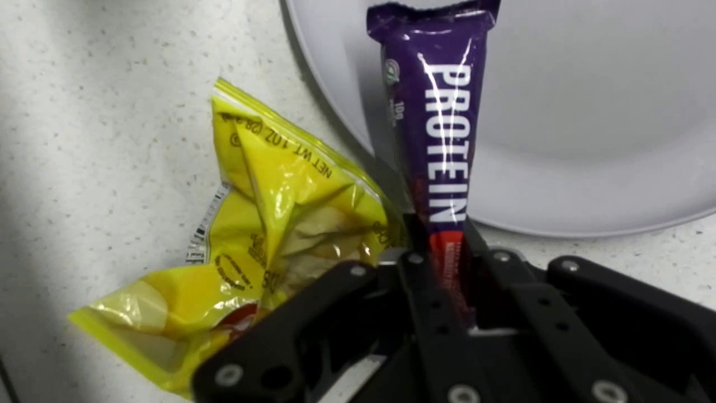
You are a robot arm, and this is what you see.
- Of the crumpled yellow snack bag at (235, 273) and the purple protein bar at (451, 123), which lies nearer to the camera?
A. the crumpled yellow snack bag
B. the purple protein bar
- B
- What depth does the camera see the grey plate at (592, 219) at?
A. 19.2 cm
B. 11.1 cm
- A
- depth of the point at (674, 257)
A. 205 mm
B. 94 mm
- A
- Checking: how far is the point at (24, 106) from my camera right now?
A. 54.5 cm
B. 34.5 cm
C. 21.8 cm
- C
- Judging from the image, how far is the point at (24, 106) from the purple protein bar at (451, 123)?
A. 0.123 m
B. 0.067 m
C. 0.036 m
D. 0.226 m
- D
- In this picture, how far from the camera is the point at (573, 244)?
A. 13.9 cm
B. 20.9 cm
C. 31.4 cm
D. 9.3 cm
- B
